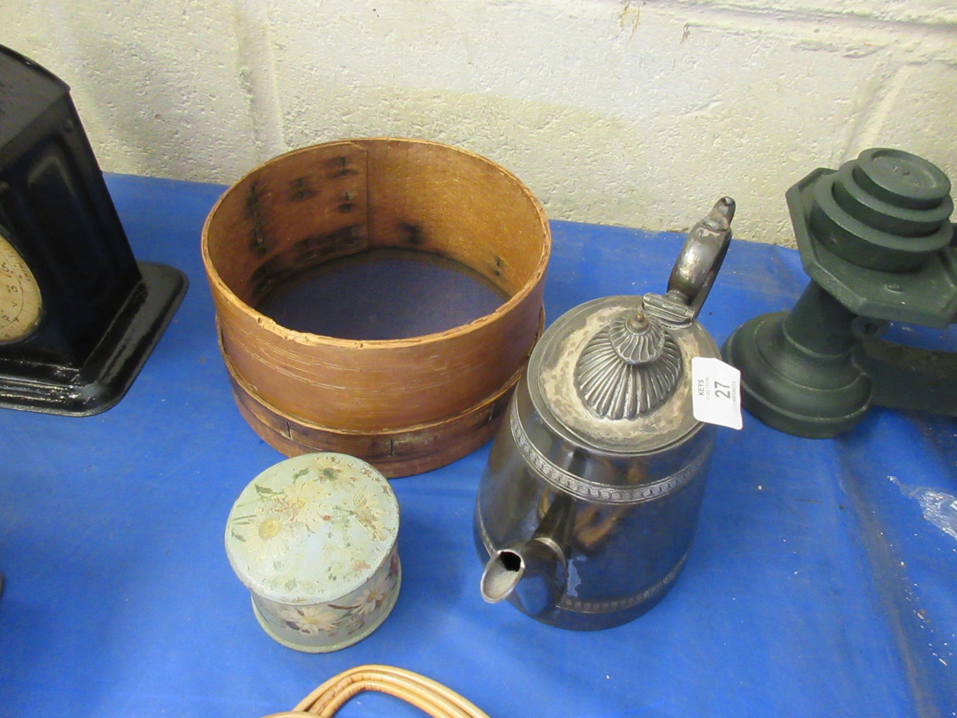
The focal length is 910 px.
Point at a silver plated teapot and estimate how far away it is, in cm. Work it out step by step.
Position in the image: (605, 454)
Edge pixels: (544, 619), (723, 197)
Span in the image = √((723 − 544)² + (619 − 197)²) = 458 px
Physical span ≈ 24.6 cm
Depth = focal length × physical span / span in the image = 910 × 24.6 / 458 = 48.9 cm
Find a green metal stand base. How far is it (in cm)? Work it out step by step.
Position in the image: (800, 369)
Edge pixels: (765, 315), (842, 432)
Span in the image = √((842 − 765)² + (432 − 315)²) = 140 px
Physical span ≈ 10.5 cm
Depth = focal length × physical span / span in the image = 910 × 10.5 / 140 = 68.2 cm
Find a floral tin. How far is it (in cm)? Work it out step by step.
Position in the image: (318, 550)
Edge pixels: (308, 454), (327, 651)
Span in the image = √((327 − 308)² + (651 − 454)²) = 198 px
Physical span ≈ 11.5 cm
Depth = focal length × physical span / span in the image = 910 × 11.5 / 198 = 52.9 cm
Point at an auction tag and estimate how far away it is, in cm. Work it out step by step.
Position in the image: (716, 393)
Edge pixels: (703, 356), (729, 428)
Span in the image = √((729 − 703)² + (428 − 356)²) = 77 px
Physical span ≈ 3.8 cm
Depth = focal length × physical span / span in the image = 910 × 3.8 / 77 = 44.9 cm
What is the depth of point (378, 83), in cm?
78.9
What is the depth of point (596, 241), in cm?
84.5
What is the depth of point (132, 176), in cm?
87.1
